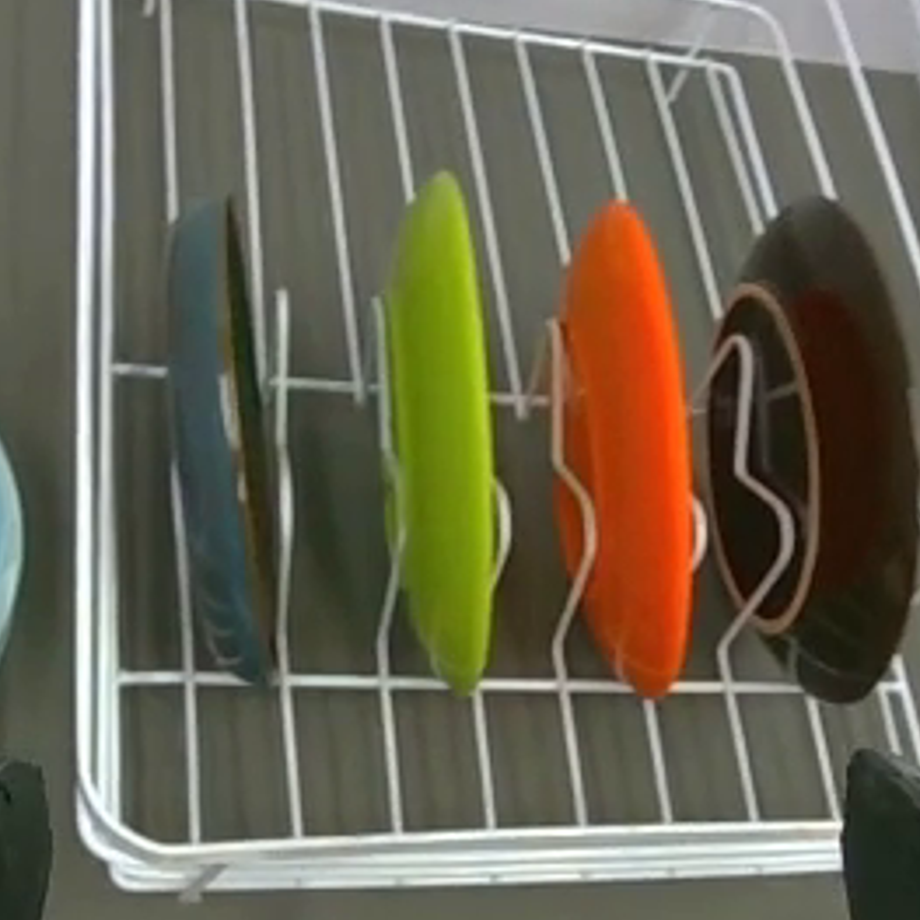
Moving the orange plate at (627, 453) over to the lime green plate at (439, 365) requires a horizontal shift in the frame to the left.
In this shot, the vertical image direction of the lime green plate at (439, 365) with respect to the rack at (316, 26) is down.
Pushing the lime green plate at (439, 365) to the rack at (316, 26) moves it, in depth from the camera, farther
